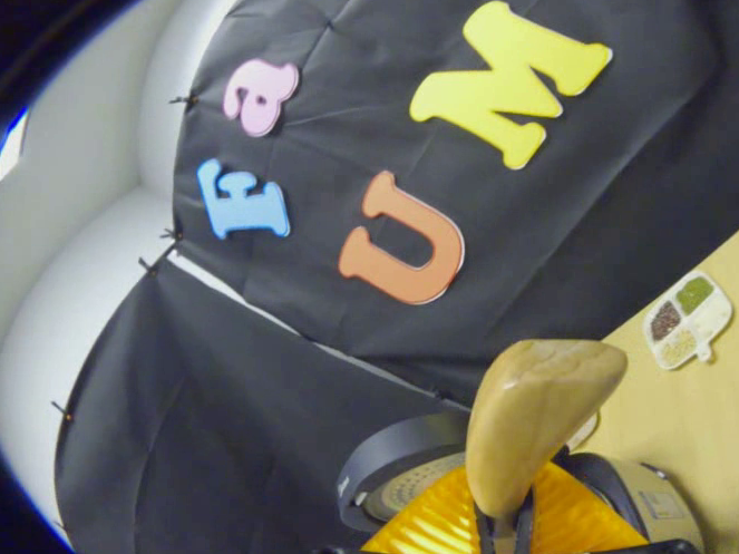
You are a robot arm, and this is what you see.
Q: From the surface at 640,291, how far is the surface at 378,476 (mm)?
A: Roughly 694 millimetres.
Q: Distance from camera to the surface at 554,68: does it exceed 300 millimetres? (Y/N)
A: Y.
Q: which is nearer, the surface at 590,275 or the surface at 679,152
A: The surface at 679,152.
Q: Based on this photo, what's the distance between the surface at 289,397 and the surface at 586,211 (mm)?
A: Roughly 1096 millimetres.
Q: distance from camera to the surface at 640,291 (mm)?
A: Roughly 601 millimetres.
Q: I need to know which is nearer the camera, the surface at 289,397 or the surface at 586,211.
A: The surface at 586,211.
Q: Length of the straight line joining the surface at 554,68 and the surface at 679,152 (mm)?
A: Roughly 293 millimetres.
